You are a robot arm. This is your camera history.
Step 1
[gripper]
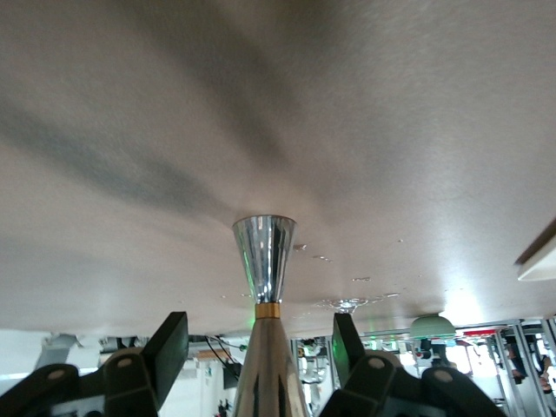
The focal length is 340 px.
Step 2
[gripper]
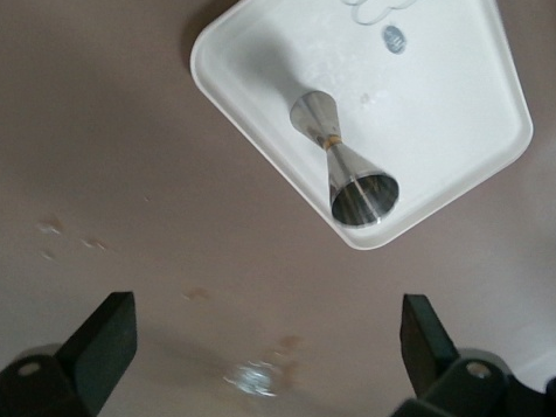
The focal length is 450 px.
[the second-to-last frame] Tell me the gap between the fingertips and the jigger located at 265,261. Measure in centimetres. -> That's about 4.6 cm.
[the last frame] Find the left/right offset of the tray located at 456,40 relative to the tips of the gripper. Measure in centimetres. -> Looks like 14.4 cm to the right.
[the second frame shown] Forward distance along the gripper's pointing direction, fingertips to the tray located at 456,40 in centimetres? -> Around 22.9 cm to go.
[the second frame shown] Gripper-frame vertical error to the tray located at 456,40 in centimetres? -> It's 13.5 cm up.
